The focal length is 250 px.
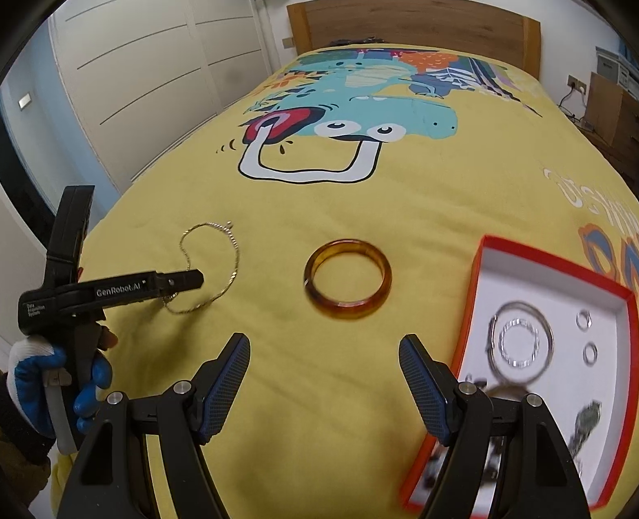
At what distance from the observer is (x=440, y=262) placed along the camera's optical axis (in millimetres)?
204

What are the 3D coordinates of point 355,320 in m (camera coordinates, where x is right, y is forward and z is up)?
(0.028, 0.192, -0.048)

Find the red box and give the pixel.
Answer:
(563, 262)

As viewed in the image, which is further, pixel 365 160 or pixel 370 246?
pixel 365 160

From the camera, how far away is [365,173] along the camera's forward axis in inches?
11.89

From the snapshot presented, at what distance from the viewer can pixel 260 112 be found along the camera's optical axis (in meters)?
0.59

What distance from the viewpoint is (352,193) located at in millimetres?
282

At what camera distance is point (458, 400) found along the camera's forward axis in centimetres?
6.5

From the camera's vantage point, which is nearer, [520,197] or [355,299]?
[355,299]

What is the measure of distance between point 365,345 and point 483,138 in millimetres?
412

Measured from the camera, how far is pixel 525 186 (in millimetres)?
246

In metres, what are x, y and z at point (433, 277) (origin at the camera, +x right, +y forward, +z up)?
(0.097, 0.198, -0.014)

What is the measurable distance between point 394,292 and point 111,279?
0.702 ft

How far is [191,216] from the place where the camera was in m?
0.33

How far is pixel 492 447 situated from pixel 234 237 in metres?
0.32

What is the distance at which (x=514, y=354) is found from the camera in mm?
140

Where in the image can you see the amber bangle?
[347,284]

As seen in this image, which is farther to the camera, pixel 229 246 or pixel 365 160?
pixel 365 160

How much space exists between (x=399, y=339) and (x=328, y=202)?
17.0 cm
